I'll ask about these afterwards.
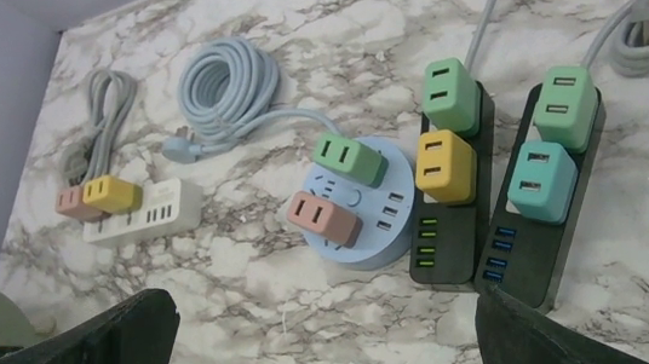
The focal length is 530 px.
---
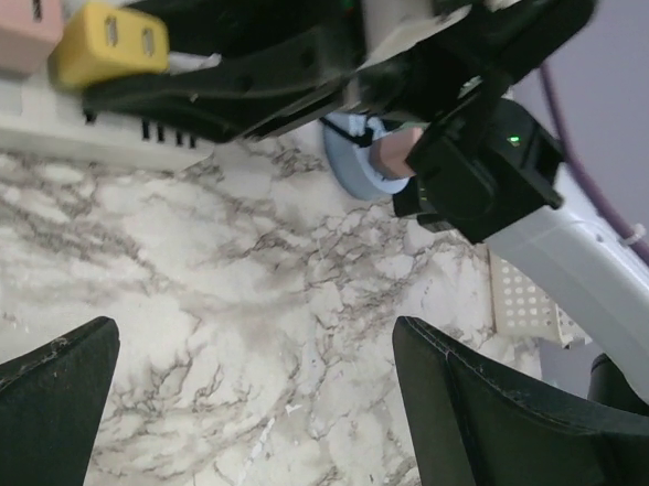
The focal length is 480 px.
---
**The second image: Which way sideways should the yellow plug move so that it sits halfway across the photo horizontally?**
right

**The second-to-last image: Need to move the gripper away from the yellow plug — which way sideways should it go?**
left

